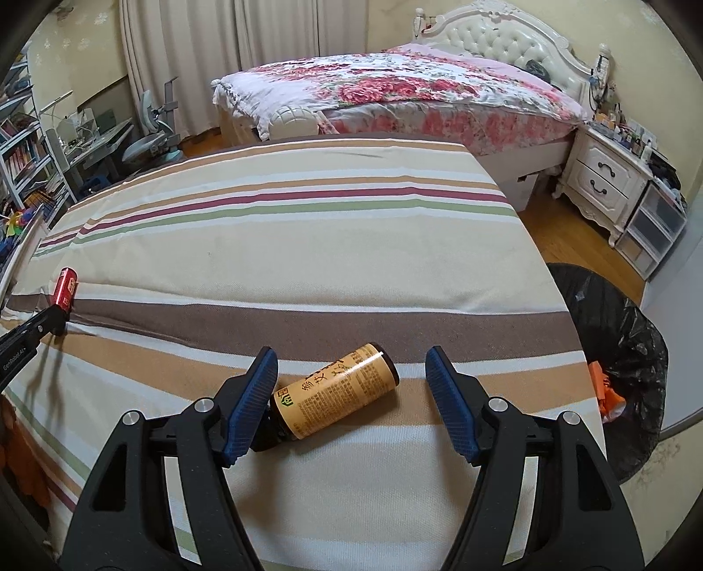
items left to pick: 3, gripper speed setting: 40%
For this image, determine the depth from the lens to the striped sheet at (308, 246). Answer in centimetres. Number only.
18.5
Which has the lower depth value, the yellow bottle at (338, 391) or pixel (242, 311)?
yellow bottle at (338, 391)
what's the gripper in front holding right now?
It isn't holding anything; its jaws are open on either side of a bottle with a yellow-orange label.
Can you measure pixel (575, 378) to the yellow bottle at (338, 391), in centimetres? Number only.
13.7
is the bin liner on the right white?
No, it's black.
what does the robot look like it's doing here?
It looks like it's about to pick up the bottle lying on the striped cloth.
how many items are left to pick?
There are 3 items left to pick.
